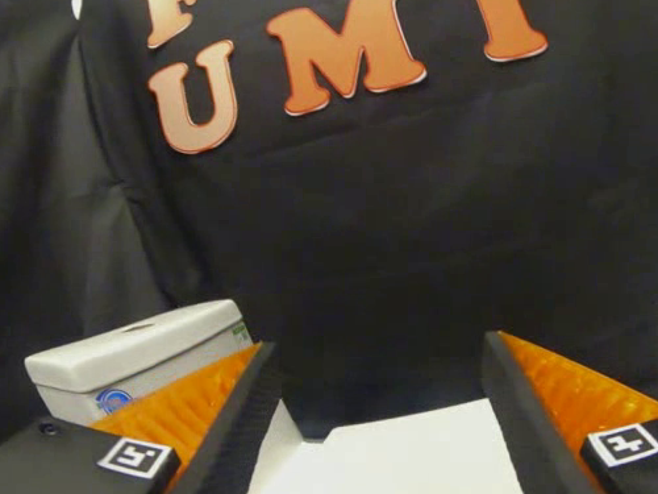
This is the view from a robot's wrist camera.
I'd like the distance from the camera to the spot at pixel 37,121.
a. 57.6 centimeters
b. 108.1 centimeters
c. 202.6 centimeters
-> b
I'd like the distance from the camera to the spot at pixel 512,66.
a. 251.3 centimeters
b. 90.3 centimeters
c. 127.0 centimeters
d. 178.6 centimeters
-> b
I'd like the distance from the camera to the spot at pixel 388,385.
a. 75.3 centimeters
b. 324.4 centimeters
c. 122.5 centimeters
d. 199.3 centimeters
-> c
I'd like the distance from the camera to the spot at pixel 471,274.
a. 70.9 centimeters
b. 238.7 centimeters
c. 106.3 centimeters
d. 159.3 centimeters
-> c
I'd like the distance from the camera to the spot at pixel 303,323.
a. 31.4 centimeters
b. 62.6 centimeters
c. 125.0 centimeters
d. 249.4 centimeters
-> c
